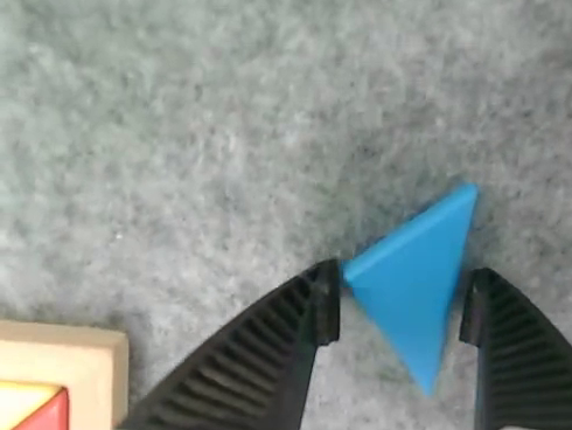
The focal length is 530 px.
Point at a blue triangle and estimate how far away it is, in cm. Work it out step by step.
Location: (411, 264)
Edges: (342, 266), (455, 290)
Span in pixels = √((455 - 342)² + (290 - 266)²) = 116 px
True span ≈ 2.6 cm
Depth = focal length · true span / span in pixels = 530 · 2.6 / 116 = 11.9 cm
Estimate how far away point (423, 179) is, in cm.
11.9
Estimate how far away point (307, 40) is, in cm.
11.2
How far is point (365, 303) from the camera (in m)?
0.12
